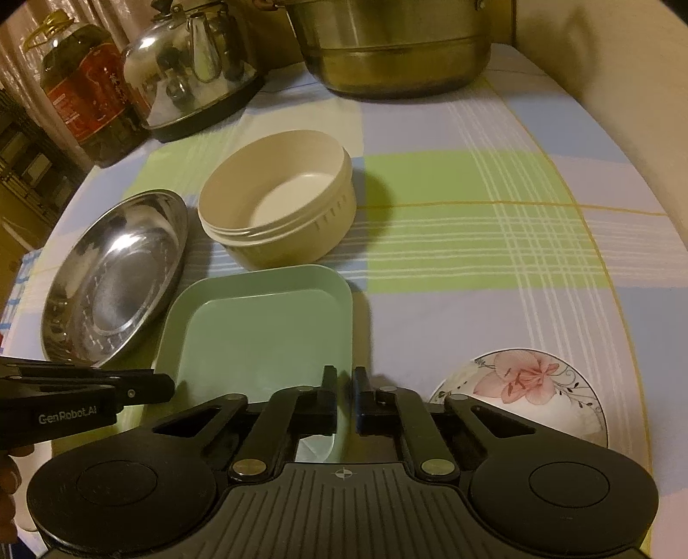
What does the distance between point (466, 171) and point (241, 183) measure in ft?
0.632

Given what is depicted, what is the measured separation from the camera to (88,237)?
0.288 m

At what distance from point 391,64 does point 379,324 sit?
284 millimetres

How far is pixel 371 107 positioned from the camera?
32.8 cm

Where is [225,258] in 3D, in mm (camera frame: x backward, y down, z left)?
(-252, -33, 97)

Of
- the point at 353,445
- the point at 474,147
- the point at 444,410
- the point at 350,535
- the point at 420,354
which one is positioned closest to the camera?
the point at 350,535

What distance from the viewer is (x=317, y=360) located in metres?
0.185

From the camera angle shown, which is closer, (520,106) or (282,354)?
(282,354)

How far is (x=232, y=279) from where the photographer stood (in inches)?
8.64

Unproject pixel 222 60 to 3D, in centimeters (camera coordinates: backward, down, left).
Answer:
(-33.6, -33.2, 16.7)

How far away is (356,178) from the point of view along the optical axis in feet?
0.870

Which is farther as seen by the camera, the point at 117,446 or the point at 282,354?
the point at 282,354

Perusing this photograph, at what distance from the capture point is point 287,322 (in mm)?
206

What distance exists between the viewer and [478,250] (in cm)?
20.4

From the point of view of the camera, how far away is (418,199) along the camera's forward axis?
0.780 ft

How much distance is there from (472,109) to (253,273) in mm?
293

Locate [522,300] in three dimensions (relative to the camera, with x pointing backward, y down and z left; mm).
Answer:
(-179, 1, -113)

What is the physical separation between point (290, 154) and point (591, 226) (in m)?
0.258

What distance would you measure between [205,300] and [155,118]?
0.383m

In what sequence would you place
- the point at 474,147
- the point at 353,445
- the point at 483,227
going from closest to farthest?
the point at 353,445
the point at 483,227
the point at 474,147

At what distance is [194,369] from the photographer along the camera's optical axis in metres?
0.203

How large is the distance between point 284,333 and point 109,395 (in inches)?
4.51

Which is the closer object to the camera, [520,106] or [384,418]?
[384,418]
